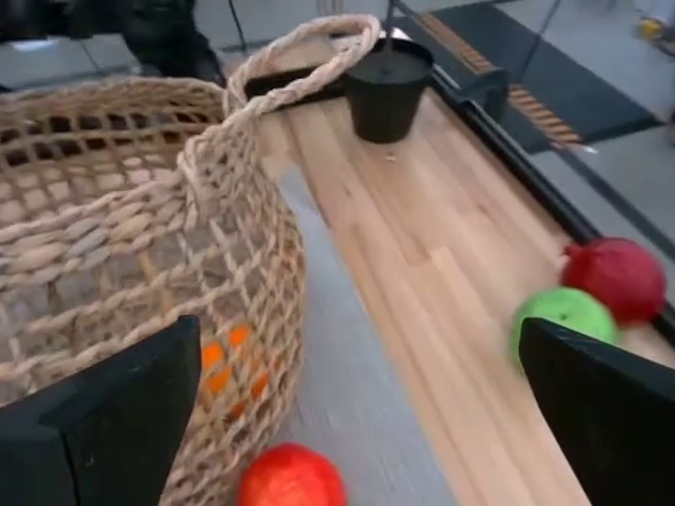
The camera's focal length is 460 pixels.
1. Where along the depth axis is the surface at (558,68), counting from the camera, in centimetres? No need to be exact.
244
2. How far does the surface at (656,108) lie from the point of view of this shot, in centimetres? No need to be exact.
219
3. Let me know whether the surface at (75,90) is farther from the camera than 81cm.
no
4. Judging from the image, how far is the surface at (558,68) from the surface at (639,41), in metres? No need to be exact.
0.64
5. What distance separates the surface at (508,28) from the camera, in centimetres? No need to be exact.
276
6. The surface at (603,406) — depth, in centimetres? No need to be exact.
8
